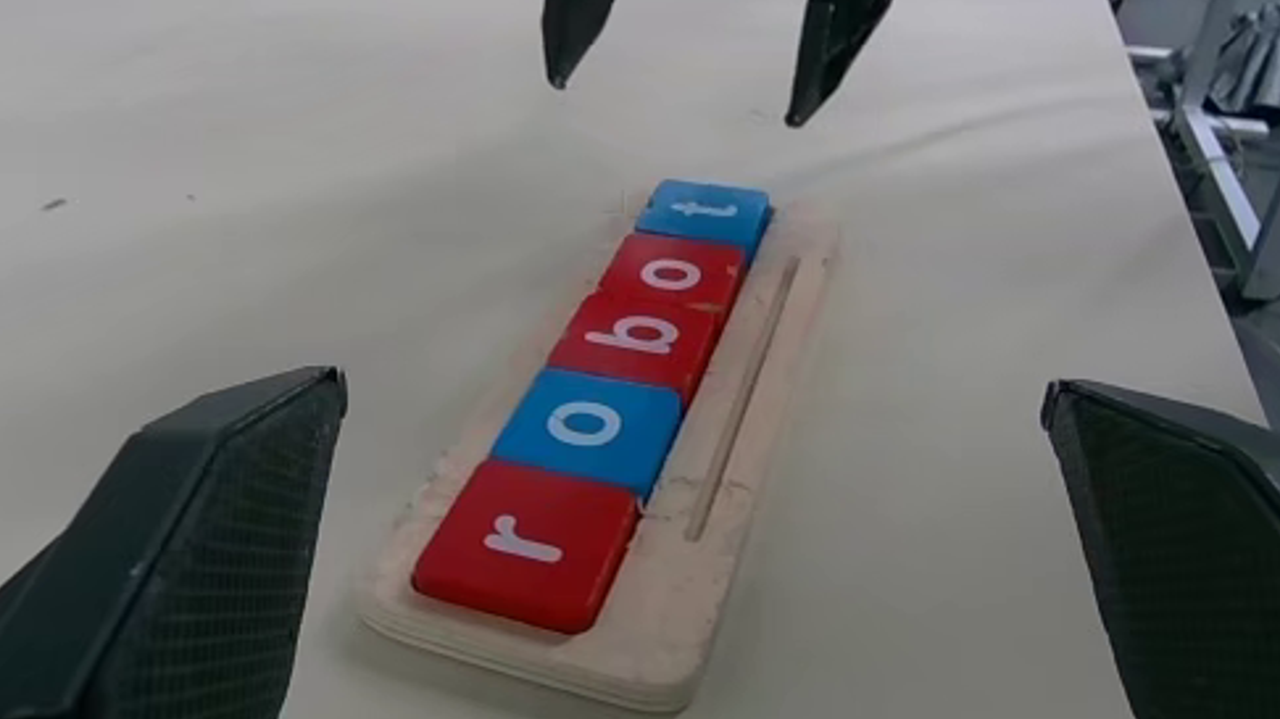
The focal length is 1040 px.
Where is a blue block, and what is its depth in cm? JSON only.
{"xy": [580, 425], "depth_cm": 19.8}
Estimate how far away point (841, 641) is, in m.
0.17
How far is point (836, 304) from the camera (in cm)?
26.1
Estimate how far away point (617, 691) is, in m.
0.16
